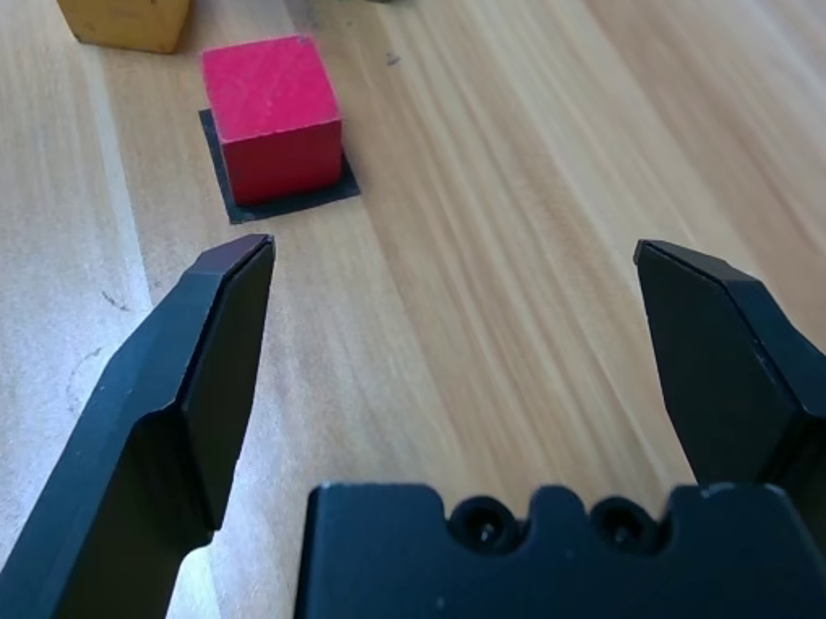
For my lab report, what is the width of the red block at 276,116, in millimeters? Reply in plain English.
Edge to edge, the red block at 276,116 spans 40 mm.

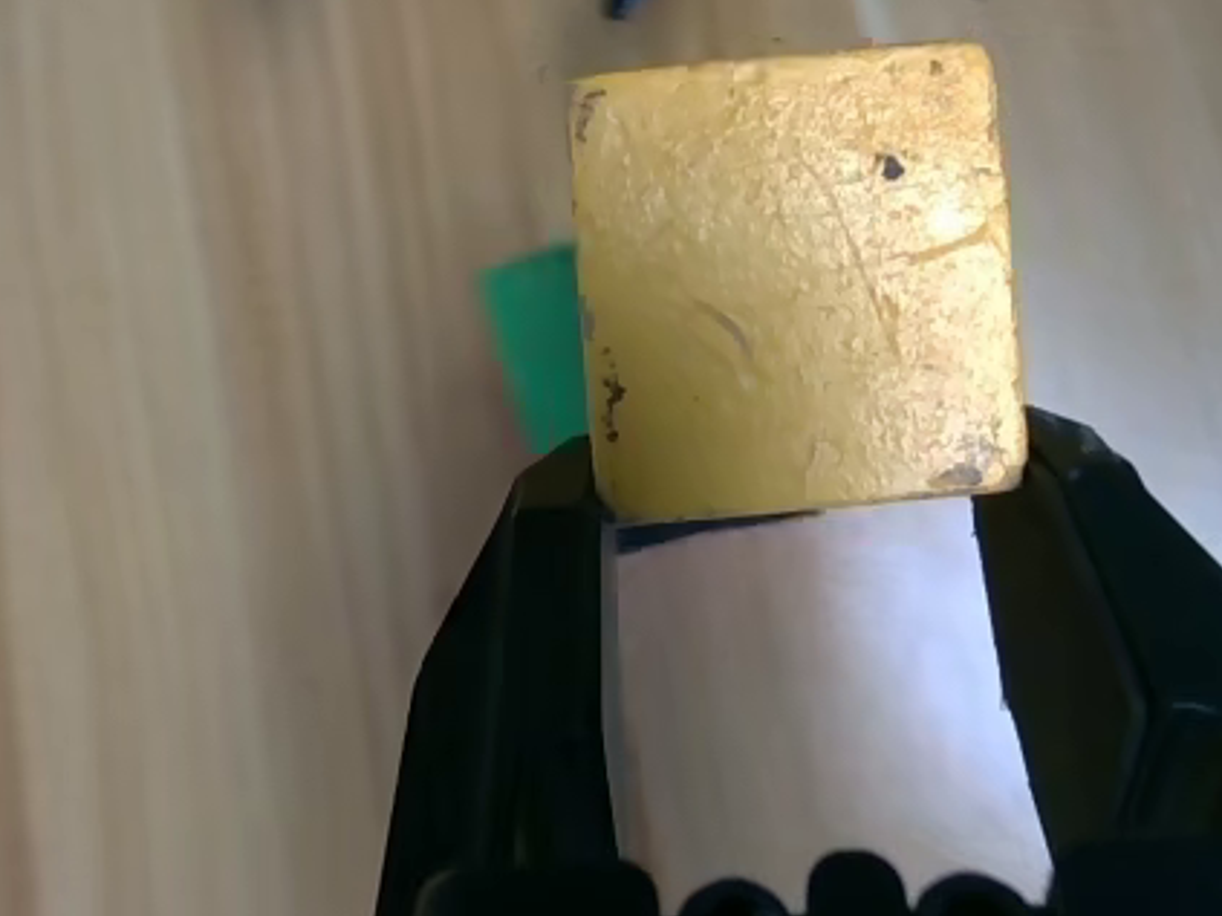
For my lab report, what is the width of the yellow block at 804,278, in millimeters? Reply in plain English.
Edge to edge, the yellow block at 804,278 spans 36 mm.

